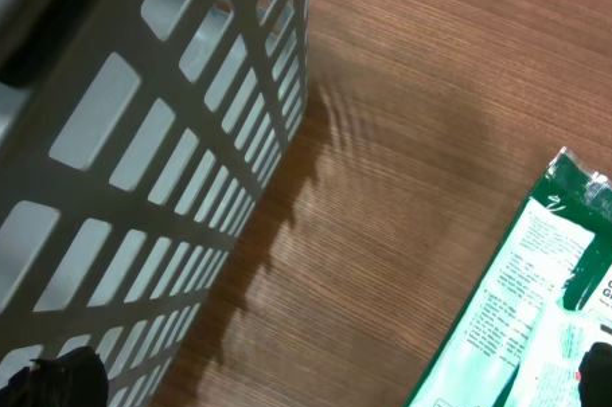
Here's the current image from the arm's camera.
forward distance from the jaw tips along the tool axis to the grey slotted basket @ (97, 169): 0.04 m.
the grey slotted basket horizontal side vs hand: Left.
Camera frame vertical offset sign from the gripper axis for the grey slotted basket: Up.
